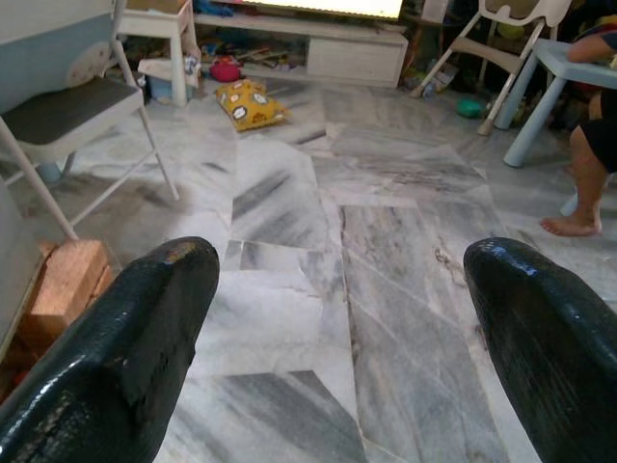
distance camera to pixel (602, 309) - 2.5 inches
closer one (pixel (543, 281), pixel (358, 273)) - pixel (543, 281)
measured depth of pixel (298, 370) - 35.5 inches
pixel (362, 273) camera distance - 45.6 inches
farther of pixel (403, 331) and pixel (388, 412) - pixel (403, 331)
point-to-point distance pixel (543, 281)–pixel (403, 331) - 39.3 inches
